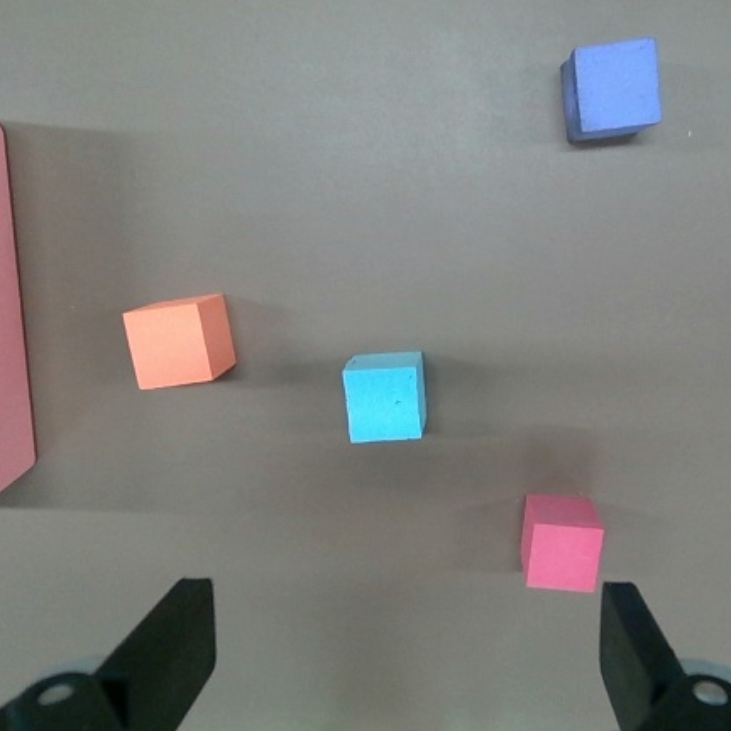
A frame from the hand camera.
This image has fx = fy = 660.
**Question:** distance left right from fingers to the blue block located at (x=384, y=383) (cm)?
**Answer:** 4.3 cm left

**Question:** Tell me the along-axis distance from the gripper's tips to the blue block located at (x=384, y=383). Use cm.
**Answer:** about 35.0 cm

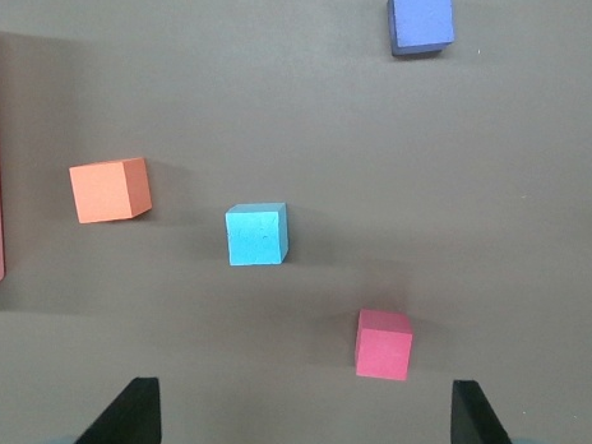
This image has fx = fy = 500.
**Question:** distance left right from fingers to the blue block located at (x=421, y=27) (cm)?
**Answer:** 9.4 cm right

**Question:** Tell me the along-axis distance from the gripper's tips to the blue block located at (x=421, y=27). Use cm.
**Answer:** about 36.1 cm

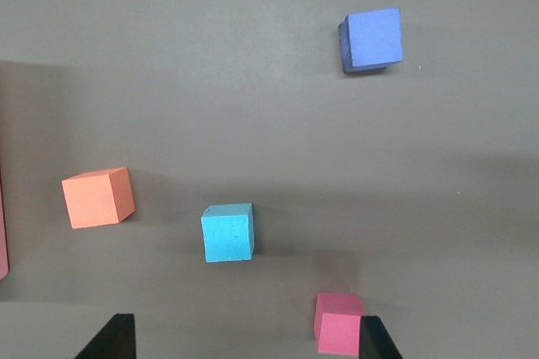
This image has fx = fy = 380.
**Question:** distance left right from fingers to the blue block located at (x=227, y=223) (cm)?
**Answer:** 4.6 cm left

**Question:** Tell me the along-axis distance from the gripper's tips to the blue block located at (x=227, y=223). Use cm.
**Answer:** about 30.3 cm

